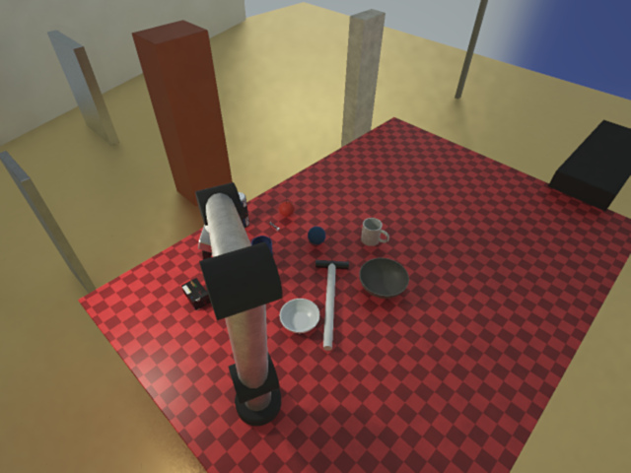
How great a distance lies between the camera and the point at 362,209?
156.2 centimetres

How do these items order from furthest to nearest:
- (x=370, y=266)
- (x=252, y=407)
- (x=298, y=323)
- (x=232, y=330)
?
(x=370, y=266) → (x=298, y=323) → (x=252, y=407) → (x=232, y=330)

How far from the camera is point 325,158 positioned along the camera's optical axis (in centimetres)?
181.0

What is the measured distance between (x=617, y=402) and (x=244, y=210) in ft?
6.364

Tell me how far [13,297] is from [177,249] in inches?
60.21

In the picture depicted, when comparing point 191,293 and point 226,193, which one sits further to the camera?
point 191,293

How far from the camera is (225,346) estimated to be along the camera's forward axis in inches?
44.58

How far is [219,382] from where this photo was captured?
3.466 feet

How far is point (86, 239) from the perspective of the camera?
259.1 cm

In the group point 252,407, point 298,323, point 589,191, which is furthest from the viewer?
point 589,191

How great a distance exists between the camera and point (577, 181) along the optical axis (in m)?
1.592

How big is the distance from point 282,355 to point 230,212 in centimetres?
49.7

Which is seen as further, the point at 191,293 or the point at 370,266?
the point at 370,266

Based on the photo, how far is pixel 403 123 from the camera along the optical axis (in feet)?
6.696

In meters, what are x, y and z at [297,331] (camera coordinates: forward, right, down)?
(1.129, -0.051, 0.267)

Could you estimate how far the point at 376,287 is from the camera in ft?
4.216

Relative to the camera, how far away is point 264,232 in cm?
146.4

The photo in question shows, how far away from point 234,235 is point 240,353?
0.217 m

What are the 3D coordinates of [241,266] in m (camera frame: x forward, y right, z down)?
(0.535, -0.099, 0.040)

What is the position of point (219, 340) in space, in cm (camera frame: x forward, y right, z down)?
(114.5, -27.4, 29.6)

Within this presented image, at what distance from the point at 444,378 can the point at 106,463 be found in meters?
1.462

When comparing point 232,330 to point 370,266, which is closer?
point 232,330

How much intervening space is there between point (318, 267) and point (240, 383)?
54.2 cm
